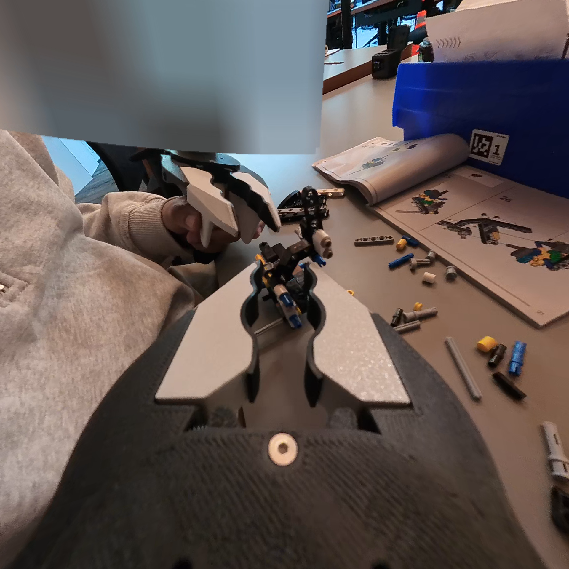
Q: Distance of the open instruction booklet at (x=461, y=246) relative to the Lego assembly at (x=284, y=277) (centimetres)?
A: In the real scene, the Lego assembly at (x=284, y=277) and the open instruction booklet at (x=461, y=246) are separated by 16.6cm, point to point.
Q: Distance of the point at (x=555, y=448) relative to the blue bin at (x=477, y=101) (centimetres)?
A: In the real scene, the blue bin at (x=477, y=101) and the point at (x=555, y=448) are separated by 29.7cm, point to point.
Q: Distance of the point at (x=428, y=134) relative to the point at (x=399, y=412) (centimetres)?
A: In the real scene, the point at (x=399, y=412) and the point at (x=428, y=134) are separated by 37.6cm, point to point.
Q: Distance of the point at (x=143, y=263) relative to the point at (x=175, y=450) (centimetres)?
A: In the real scene, the point at (x=175, y=450) and the point at (x=143, y=263) are separated by 23.5cm, point to point.
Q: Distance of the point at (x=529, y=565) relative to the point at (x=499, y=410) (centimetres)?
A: In the real scene, the point at (x=499, y=410) and the point at (x=529, y=565) are separated by 12.4cm, point to point.
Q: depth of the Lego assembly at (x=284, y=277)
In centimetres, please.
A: By my estimate, the Lego assembly at (x=284, y=277) is 15.7cm from the camera.
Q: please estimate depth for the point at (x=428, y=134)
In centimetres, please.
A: From where the picture was taken, the point at (x=428, y=134) is about 31.2cm away.
